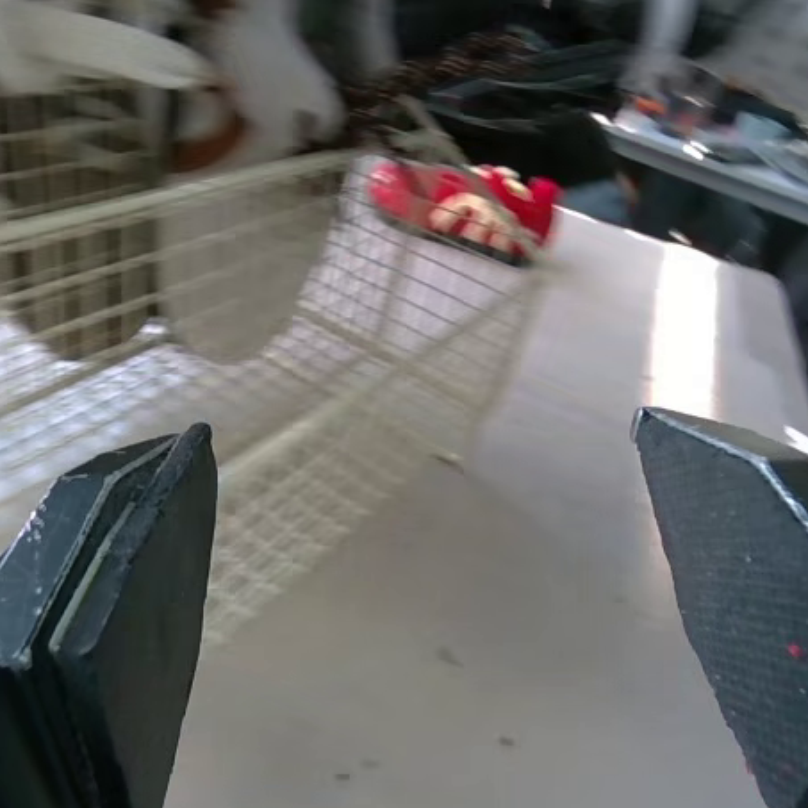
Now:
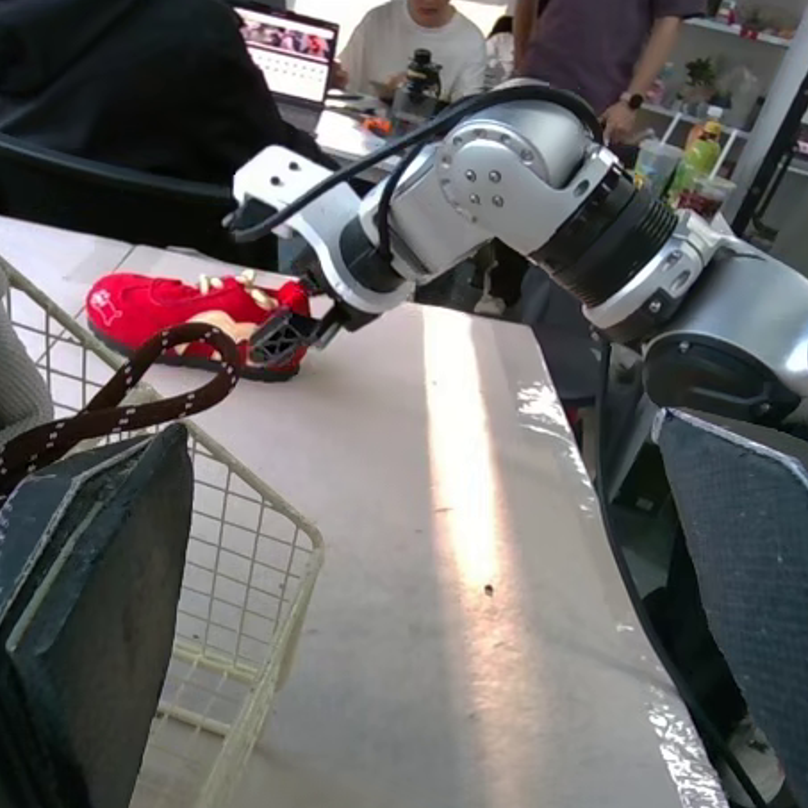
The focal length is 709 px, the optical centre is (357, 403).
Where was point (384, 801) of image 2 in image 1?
[555, 526]
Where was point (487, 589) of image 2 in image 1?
hidden
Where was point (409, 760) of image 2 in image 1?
[581, 512]
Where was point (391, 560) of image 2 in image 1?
[594, 398]
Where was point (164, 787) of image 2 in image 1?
[389, 467]
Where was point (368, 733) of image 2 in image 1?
[550, 488]
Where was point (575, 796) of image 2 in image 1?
hidden
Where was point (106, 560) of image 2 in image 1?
on the gripper
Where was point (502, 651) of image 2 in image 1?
hidden
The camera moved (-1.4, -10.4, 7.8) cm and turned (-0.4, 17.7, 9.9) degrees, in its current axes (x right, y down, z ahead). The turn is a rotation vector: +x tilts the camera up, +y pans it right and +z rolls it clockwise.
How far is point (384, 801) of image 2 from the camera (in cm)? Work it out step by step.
Match in image 1: (555, 526)
Lens distortion: small
Corrected for the turn = (555, 526) rotated by (0.4, -17.7, -9.9) degrees = (349, 500)
Shift in y = 500 − 801 = -301 px
Pixels from centre = 500 − 403 = 97 px
Depth = (focal length × move down − pixels from centre × move ahead) / shift = (709 × (-10.4) − 97 × 7.8) / (-301) = (-7373.6 − 756.6) / (-301) = -8130.2 / (-301) = 27.0 cm
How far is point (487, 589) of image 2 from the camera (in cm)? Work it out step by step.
Match in image 1: hidden, so can't triangulate
Estimated depth ≈ 37.8 cm
